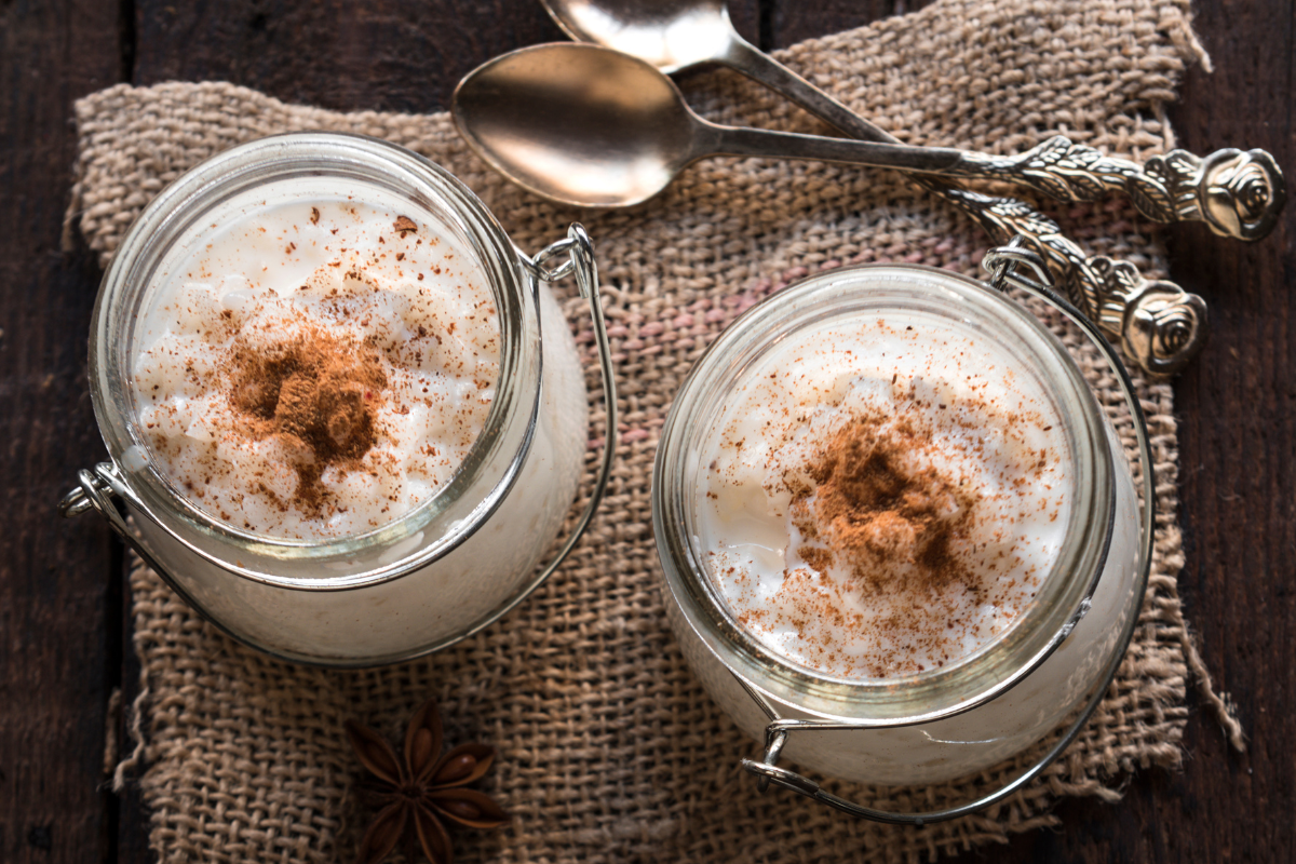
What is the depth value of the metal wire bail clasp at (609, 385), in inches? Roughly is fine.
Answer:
9 in
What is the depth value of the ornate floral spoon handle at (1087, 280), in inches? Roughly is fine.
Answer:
9 in
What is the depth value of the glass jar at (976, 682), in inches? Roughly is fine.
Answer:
7 in
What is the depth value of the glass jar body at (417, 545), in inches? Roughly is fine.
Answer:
8 in
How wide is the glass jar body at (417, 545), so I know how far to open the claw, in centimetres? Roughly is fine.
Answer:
7 cm
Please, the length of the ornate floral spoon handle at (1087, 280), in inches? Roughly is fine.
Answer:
4 in
